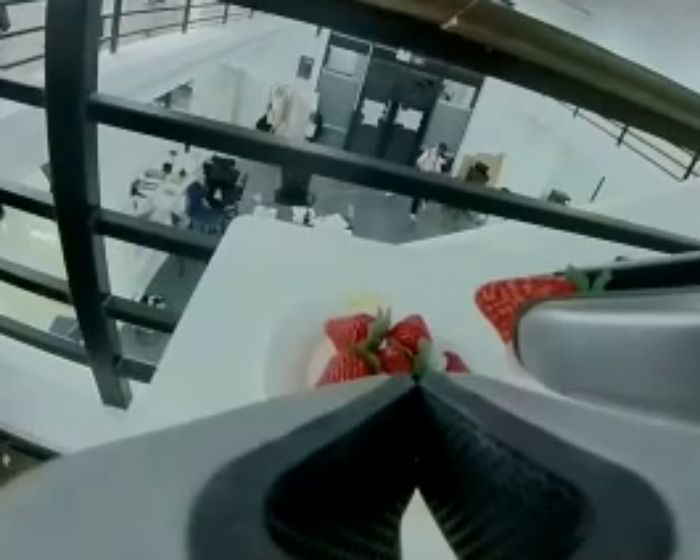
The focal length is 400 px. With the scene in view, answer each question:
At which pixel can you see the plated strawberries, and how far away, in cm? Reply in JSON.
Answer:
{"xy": [371, 344], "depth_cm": 24.7}

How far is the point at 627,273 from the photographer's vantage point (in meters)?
0.126

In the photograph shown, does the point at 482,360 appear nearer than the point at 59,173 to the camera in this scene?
Yes

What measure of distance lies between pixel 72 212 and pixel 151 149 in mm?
4116

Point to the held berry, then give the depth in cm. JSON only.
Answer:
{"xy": [505, 299], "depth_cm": 12.5}

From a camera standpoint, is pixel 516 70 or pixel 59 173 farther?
pixel 59 173

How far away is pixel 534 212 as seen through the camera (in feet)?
1.669

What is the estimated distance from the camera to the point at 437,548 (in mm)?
197

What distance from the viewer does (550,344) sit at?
0.104 meters

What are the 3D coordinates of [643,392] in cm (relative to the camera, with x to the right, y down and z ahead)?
(7.1, 3.2, 8.5)

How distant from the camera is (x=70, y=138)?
459mm

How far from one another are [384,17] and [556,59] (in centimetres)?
19.7

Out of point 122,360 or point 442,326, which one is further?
point 122,360

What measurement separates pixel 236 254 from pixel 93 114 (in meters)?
0.319

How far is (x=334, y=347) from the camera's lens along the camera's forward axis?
0.259 metres

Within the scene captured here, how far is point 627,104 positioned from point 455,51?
8.97 inches

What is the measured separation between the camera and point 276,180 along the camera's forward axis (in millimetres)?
5281

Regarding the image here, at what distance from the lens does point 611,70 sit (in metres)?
0.351

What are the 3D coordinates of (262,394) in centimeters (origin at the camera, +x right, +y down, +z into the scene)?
(-5.1, 6.7, 23.8)
